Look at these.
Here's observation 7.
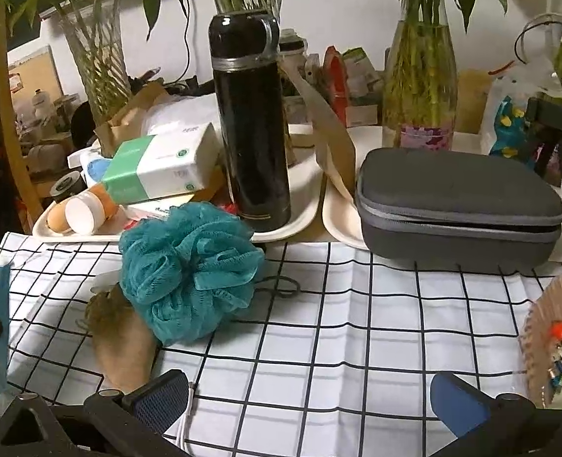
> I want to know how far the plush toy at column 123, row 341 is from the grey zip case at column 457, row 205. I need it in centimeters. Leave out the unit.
32.0
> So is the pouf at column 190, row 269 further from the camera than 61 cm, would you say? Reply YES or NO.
NO
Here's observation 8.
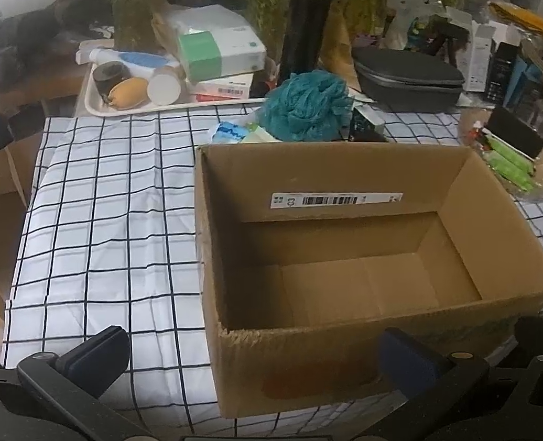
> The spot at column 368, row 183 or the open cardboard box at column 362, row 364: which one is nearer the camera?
open cardboard box at column 362, row 364
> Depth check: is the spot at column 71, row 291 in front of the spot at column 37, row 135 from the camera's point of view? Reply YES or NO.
YES
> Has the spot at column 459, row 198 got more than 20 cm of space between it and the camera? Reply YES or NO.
YES
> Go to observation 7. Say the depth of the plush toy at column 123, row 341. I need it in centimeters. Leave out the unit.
30.3
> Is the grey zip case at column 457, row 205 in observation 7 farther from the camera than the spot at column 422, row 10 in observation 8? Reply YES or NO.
NO
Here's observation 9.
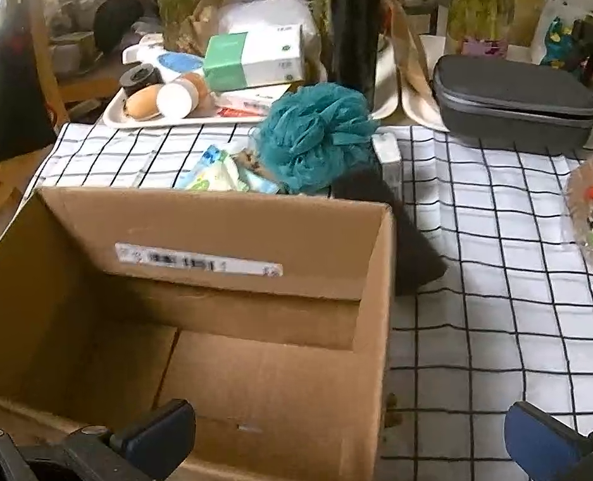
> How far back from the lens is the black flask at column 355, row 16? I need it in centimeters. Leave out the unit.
51.9
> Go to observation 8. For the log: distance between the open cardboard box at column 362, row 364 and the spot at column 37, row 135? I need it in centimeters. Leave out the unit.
99.2
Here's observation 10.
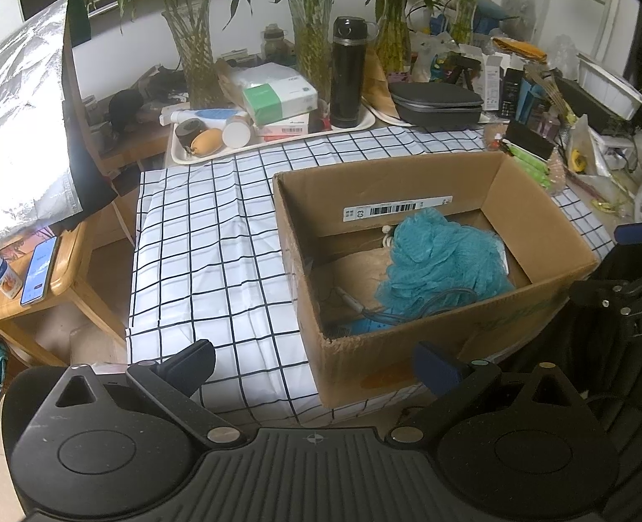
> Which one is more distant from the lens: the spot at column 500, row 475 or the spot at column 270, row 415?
spot at column 270, row 415
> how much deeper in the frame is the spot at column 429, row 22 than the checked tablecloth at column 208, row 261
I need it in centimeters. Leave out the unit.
54.5
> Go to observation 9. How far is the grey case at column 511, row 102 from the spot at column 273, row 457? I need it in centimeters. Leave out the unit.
45.3
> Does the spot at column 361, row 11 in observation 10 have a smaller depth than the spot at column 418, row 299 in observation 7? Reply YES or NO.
NO
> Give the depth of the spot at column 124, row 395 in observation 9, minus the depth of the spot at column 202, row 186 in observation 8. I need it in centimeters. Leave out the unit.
10.9
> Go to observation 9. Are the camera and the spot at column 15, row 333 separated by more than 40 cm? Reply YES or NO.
NO
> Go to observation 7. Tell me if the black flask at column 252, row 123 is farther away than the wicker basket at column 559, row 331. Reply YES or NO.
YES
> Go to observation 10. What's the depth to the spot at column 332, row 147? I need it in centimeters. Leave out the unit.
56.0
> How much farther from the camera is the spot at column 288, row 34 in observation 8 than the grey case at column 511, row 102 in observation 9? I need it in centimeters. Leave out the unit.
9.3
